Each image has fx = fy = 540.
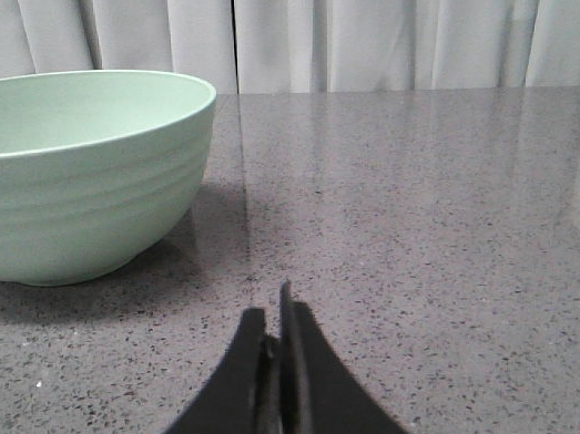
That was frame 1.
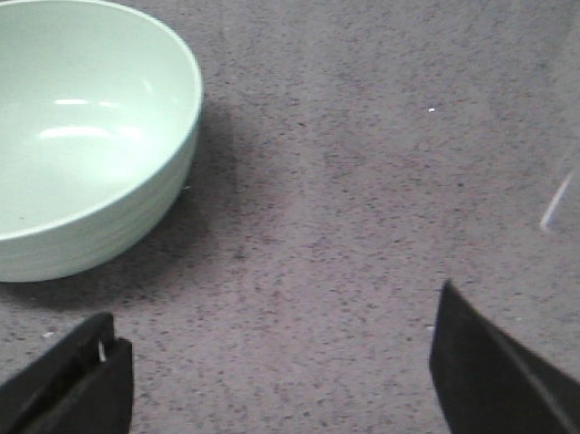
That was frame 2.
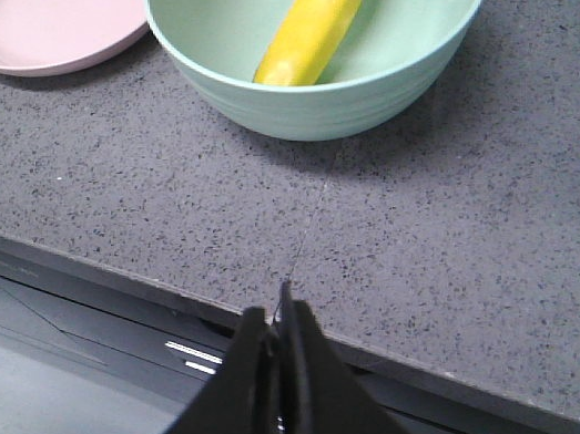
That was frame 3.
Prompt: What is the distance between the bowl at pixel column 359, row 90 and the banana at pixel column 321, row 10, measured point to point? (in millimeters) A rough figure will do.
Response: Roughly 103 mm.

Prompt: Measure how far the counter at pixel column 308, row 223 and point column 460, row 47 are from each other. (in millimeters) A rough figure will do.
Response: Estimated: 177 mm.

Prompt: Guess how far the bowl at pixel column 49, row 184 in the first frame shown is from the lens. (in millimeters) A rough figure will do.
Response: Maybe 231 mm.

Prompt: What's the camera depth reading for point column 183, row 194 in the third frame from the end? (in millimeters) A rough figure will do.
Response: Around 290 mm.

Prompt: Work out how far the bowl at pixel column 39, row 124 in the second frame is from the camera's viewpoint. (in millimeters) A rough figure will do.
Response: About 371 mm from the camera.

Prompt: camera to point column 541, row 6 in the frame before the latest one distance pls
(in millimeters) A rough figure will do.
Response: Depth: 530 mm.

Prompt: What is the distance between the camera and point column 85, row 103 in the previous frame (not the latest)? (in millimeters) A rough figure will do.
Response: 377 mm.

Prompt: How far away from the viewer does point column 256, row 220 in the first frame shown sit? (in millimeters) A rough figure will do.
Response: The depth is 375 mm.

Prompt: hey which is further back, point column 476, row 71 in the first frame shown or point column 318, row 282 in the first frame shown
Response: Looks like point column 476, row 71 in the first frame shown.

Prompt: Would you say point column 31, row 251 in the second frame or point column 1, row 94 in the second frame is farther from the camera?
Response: point column 1, row 94 in the second frame

